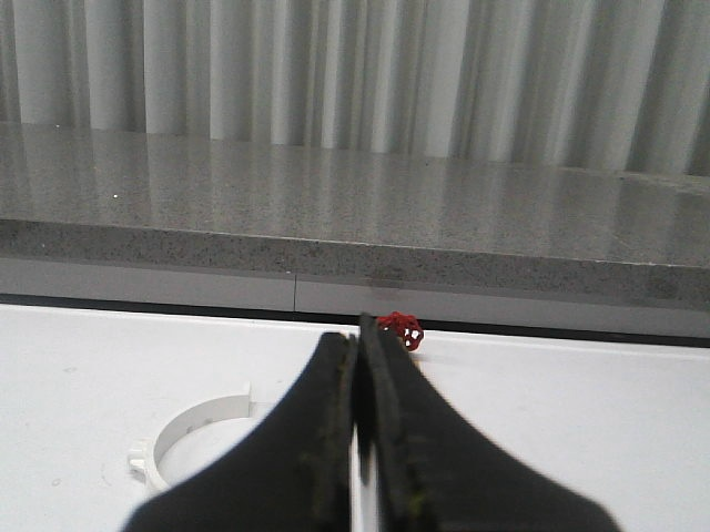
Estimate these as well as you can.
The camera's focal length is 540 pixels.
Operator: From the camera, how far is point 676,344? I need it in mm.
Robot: About 607 mm
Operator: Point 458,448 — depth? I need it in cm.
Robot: About 7.4 cm
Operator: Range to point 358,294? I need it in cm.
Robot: About 59.3 cm
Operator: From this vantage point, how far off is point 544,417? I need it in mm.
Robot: About 464 mm
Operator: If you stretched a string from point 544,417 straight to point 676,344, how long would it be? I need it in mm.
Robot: About 244 mm
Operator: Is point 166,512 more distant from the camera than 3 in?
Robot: No
